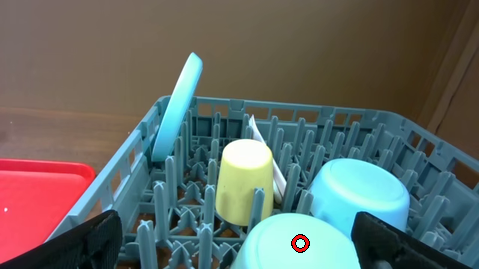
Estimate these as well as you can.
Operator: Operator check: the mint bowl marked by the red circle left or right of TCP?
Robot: Right
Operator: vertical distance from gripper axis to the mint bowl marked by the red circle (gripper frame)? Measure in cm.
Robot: 9.0 centimetres down
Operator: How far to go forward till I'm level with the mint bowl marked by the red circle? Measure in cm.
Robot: 6.9 centimetres
